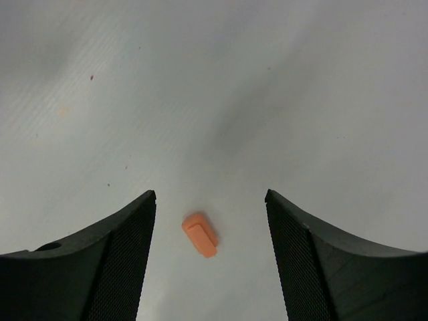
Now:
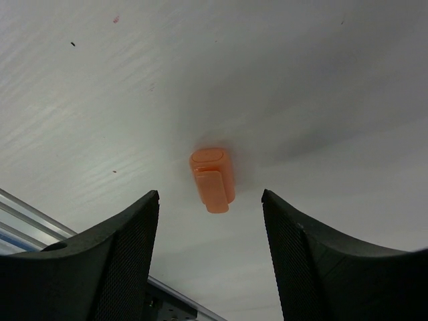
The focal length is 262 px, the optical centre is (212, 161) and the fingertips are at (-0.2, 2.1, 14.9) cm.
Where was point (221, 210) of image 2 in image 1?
[211, 253]
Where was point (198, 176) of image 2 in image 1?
[188, 231]
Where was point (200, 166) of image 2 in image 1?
[188, 226]
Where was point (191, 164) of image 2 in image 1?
[183, 227]
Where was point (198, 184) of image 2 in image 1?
[189, 236]
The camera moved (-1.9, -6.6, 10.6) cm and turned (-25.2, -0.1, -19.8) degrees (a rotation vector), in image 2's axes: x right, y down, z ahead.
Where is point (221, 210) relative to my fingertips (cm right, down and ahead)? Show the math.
In image 1: (211, 253)
Lens distortion: small
Without the rotation = (211, 253) rotated by (25.2, 0.1, 19.8) degrees = (201, 131)
Disparity in y = 131 − 210 = -79 px
Pixels from centre = 131 − 161 = -30 px
Depth = (focal length × move down − pixels from centre × move ahead) ÷ disparity = (262 × (-6.6) − (-30) × 10.6) ÷ (-79) = (-1729.2 − (-318)) ÷ (-79) = -1411.2 ÷ (-79) = 17.9 cm
Right of the camera = (x − centre x) × depth ÷ focal length = (221 − 212) × 17.9 ÷ 262 = 0.6 cm
Down from the camera = (y − centre y) × depth ÷ focal length = (210 − 161) × 17.9 ÷ 262 = 3.3 cm
From the fingertips = (right, down, depth) − fingertips = (0.6, 3.3, 17.9) − (-0.2, 2.1, 14.9) = (0.8, 1.2, 3.0) cm
Between the fingers? no
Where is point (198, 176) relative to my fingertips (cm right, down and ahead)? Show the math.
In image 1: (188, 231)
Lens distortion: small
Without the rotation = (188, 231) rotated by (25.2, 0.1, 19.8) degrees = (187, 104)
Disparity in y = 104 − 176 = -72 px
Pixels from centre = 104 − 161 = -57 px
Depth = (focal length × move down − pixels from centre × move ahead) ÷ disparity = (262 × (-6.6) − (-57) × 10.6) ÷ (-72) = (-1729.2 − (-604.2)) ÷ (-72) = -1125 ÷ (-72) = 15.6 cm
Right of the camera = (x − centre x) × depth ÷ focal length = (198 − 212) × 15.6 ÷ 262 = -0.8 cm
Down from the camera = (y − centre y) × depth ÷ focal length = (176 − 161) × 15.6 ÷ 262 = 0.9 cm
From the fingertips = (right, down, depth) − fingertips = (-0.8, 0.9, 15.6) − (-0.2, 2.1, 14.9) = (-0.6, -1.2, 0.7) cm
Between the fingers? maybe
